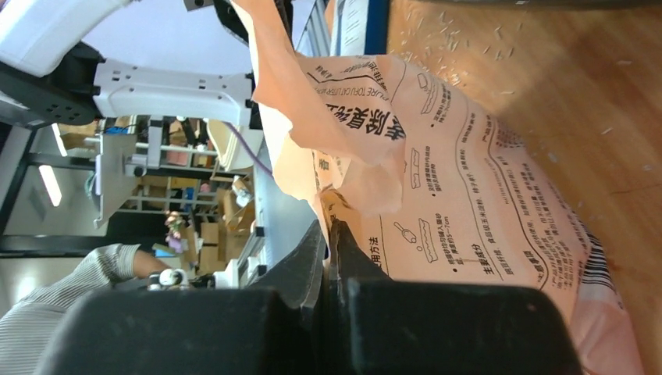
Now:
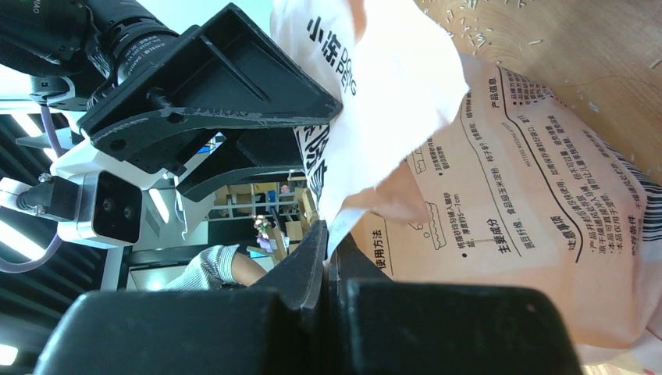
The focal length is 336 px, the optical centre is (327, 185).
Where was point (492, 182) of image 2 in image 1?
[477, 212]
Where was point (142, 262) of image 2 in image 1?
[15, 250]
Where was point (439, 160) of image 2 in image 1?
[432, 180]
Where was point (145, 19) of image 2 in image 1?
out of view
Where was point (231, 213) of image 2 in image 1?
[140, 205]
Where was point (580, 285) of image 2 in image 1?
hidden
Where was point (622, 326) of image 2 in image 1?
hidden
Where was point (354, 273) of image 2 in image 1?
on the gripper
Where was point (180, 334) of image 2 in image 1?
on the gripper
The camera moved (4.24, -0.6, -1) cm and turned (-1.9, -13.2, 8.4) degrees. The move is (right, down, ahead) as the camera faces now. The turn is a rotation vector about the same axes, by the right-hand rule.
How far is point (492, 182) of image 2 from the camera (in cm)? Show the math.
Same point in image 1: (477, 212)
Lens distortion: small
With the camera's turn undone = (477, 212) rotated by (1.9, 13.2, -8.4) degrees = (584, 172)
Parallax in x = 584 − 492 = 92 px
Pixels from centre = 584 − 327 = 257 px
Depth = (focal length × move right − pixels from centre × move ahead) / parallax = (336 × 4.24 − 257 × (-1)) / 92 = (1424.64 − (-257)) / 92 = 1681.64 / 92 = 18.3 cm
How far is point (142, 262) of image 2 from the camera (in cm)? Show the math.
Same point in image 1: (15, 250)
Lens distortion: small
With the camera's turn undone = (15, 250) rotated by (1.9, 13.2, -8.4) degrees = (146, 262)
Parallax in x = 146 − 142 = 4 px, too small to triangulate
Depth ≈ 426.1 cm
